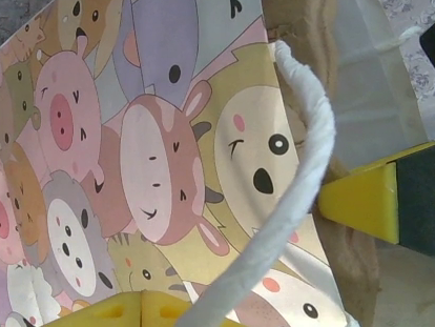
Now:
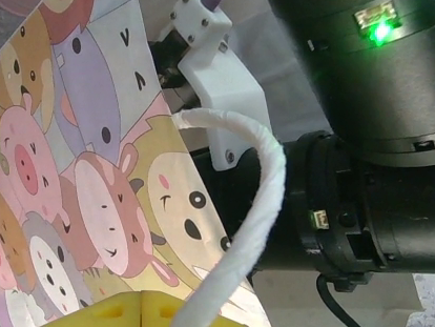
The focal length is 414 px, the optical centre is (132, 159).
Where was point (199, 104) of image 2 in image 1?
moved
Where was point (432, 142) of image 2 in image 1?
moved
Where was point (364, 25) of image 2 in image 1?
moved
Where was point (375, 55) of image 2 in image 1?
moved
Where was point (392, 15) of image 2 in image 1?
moved
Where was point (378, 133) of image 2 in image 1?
moved
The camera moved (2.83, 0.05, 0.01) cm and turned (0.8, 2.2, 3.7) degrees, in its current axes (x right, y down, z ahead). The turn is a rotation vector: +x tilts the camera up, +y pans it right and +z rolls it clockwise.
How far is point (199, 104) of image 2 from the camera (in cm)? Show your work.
Match in image 1: it moved, so can't triangulate
Depth by eye: about 18.1 cm
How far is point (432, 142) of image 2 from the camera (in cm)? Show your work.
Match in image 1: it moved, so can't triangulate
Depth by eye: about 10.8 cm
